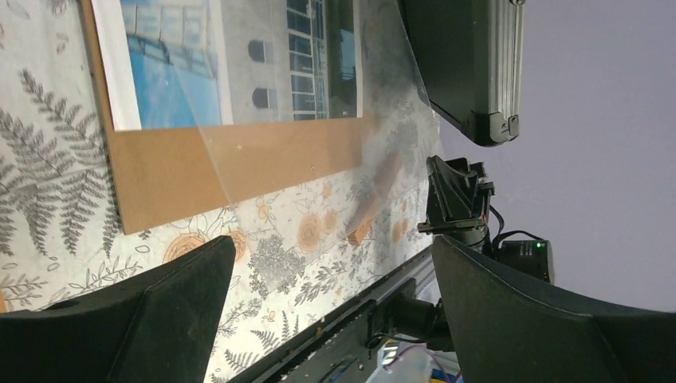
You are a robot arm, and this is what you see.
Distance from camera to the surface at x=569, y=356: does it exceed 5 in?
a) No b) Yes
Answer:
a)
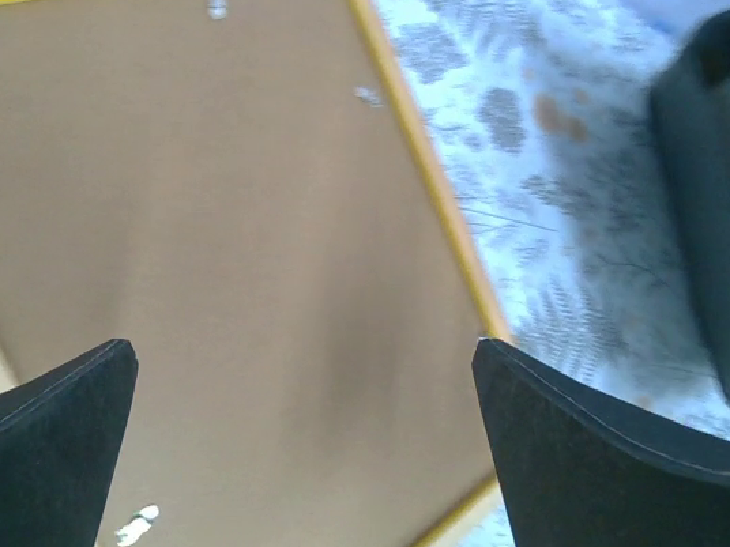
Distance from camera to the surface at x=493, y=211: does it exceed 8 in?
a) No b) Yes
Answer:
b)
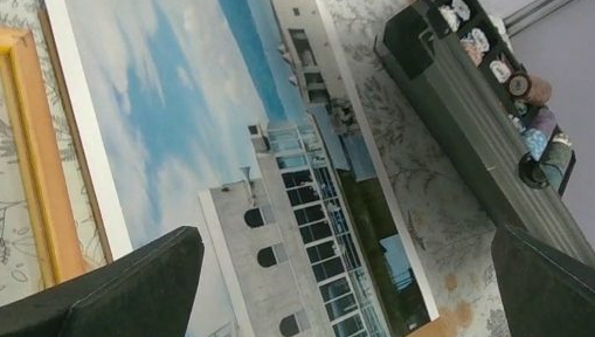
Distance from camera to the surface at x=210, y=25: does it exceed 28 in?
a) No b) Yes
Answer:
a)
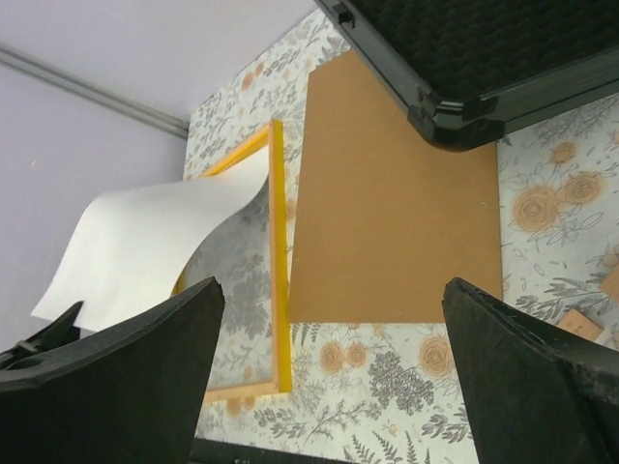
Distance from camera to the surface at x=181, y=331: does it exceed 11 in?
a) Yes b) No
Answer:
b)
